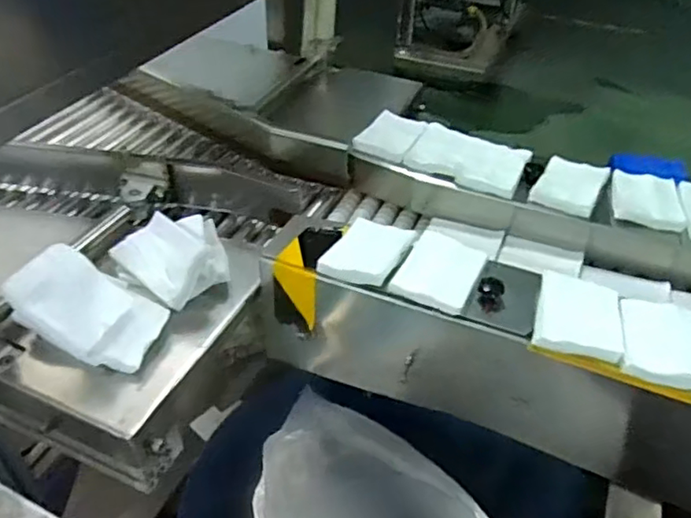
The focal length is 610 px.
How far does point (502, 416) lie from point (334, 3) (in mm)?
722

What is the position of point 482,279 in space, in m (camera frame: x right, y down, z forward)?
(0.130, 0.019, 0.574)

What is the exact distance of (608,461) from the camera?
2.248 ft

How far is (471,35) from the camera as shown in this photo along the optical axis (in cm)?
268.7

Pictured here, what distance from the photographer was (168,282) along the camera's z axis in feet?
1.908

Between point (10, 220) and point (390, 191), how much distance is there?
1.534 feet

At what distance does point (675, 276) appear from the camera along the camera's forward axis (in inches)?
26.74

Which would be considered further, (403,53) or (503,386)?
(403,53)

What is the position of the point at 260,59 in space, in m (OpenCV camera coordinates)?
(-0.147, -0.343, 1.044)

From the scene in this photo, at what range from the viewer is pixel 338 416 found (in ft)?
2.615

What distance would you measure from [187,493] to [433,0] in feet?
7.288

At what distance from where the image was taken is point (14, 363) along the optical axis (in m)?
0.565

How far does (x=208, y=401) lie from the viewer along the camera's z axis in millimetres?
1458

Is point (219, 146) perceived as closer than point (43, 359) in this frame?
No

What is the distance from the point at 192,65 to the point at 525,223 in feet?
2.081

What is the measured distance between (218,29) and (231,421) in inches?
28.59

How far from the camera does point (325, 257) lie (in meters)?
0.584

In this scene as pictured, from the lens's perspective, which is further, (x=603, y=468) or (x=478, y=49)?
(x=478, y=49)

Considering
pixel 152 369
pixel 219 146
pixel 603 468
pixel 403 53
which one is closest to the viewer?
pixel 152 369

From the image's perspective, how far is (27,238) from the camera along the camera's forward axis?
0.711 meters

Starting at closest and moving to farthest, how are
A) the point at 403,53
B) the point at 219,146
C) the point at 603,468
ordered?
the point at 603,468 → the point at 219,146 → the point at 403,53

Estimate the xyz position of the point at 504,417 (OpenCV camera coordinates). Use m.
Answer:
(0.194, 0.193, 0.741)

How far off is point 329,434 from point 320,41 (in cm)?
64.0
